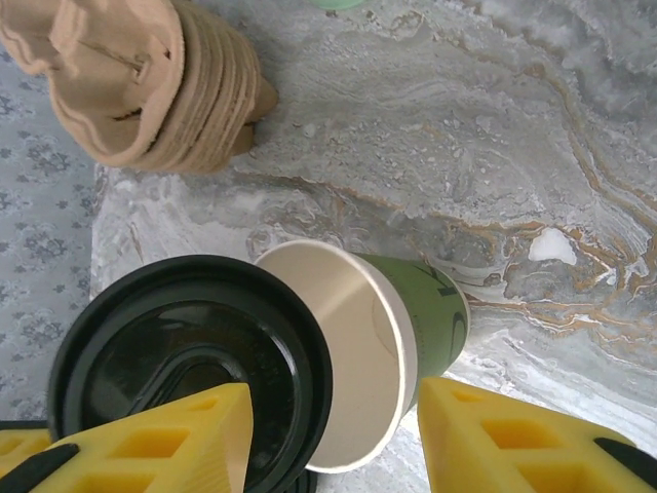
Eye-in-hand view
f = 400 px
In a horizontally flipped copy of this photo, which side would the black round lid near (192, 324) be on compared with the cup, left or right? right
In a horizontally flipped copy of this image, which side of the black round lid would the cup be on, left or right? left
